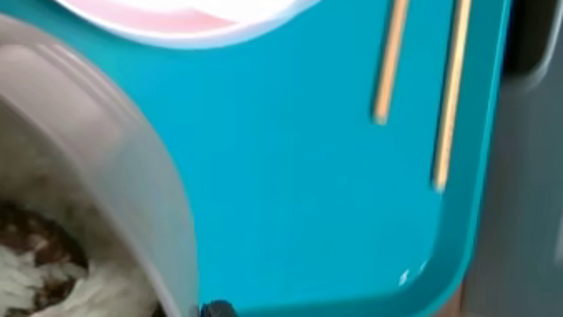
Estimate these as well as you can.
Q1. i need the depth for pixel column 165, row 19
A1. around 0.217 m

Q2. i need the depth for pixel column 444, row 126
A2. around 0.330 m

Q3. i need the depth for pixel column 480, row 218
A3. around 0.362 m

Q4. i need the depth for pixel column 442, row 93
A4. around 0.328 m

